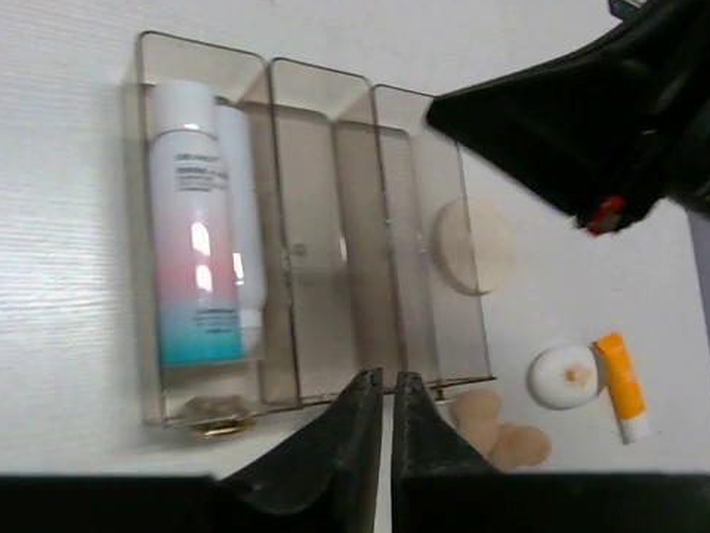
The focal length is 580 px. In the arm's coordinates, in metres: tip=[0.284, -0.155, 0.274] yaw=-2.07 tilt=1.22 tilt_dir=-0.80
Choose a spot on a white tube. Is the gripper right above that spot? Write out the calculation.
White tube: at (232, 120)
Where the gripper would land: (136, 421)
Error right in the picture ≈ 0.025 m
Error up in the picture ≈ 0.186 m
Picture right, in the arm's axes = (cos(yaw), sin(yaw)) = (cos(-2.07), sin(-2.07)) = (-0.479, -0.878)
Picture up, in the arm's axes = (-sin(yaw), cos(yaw)) = (0.878, -0.479)
Move = error right · picture right + error up · picture up = 0.025 · (-0.479, -0.878) + 0.186 · (0.878, -0.479) = (0.151, -0.111) m
Target = tip + move = (0.284, -0.155) + (0.151, -0.111) = (0.435, -0.266) m
Length of the move = √(0.151² + (-0.111)²) = 0.187 m
Lined up (within 0.02 m)? 0.187 ≥ 0.02, so no
